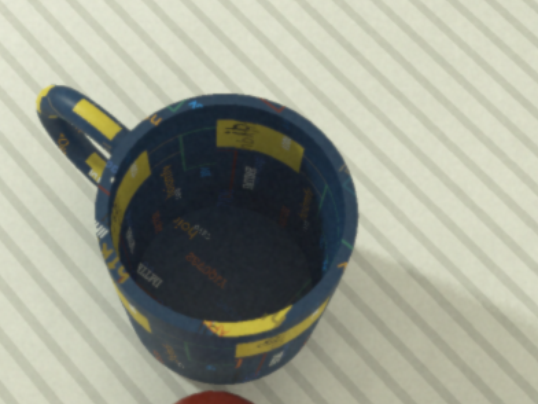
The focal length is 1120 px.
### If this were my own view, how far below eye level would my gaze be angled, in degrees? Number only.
66

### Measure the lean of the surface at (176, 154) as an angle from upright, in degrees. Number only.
3

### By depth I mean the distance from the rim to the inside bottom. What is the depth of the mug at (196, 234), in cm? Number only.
7

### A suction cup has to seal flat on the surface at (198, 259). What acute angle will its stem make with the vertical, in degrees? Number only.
0

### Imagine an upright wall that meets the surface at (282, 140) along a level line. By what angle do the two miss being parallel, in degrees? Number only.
3

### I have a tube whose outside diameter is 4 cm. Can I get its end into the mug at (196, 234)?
yes

